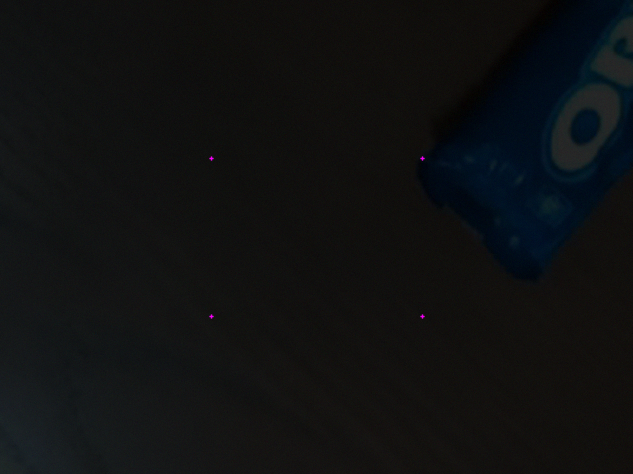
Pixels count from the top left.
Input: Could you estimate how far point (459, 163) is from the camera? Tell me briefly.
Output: Roughly 14.0 in.
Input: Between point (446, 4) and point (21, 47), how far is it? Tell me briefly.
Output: About 5.7 in.
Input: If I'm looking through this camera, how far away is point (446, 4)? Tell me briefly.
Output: 14.4 in or so.
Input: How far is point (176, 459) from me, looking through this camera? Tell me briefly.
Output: About 15.4 in.
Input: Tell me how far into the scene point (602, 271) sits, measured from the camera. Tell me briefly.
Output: Approximately 15.6 in.
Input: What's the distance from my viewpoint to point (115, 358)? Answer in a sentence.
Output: It's roughly 14.9 in from the lens.
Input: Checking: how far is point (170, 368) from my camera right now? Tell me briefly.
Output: Depth: 15.0 in.
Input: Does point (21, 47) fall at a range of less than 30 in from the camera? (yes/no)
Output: yes
